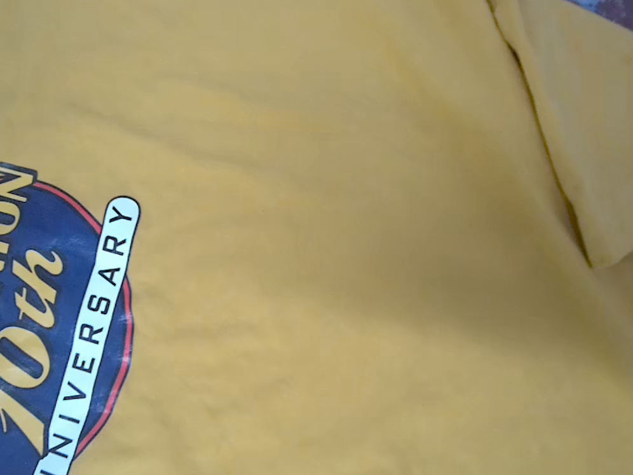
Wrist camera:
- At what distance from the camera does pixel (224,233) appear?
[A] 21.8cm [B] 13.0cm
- [A]
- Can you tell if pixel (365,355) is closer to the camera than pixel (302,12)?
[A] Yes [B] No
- [A]
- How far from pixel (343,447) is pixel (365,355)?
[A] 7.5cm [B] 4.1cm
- [B]
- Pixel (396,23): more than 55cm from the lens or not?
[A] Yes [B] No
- [B]
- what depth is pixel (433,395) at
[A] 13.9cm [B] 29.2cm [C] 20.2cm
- [C]
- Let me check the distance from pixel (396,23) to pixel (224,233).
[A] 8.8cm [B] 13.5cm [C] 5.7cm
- [B]
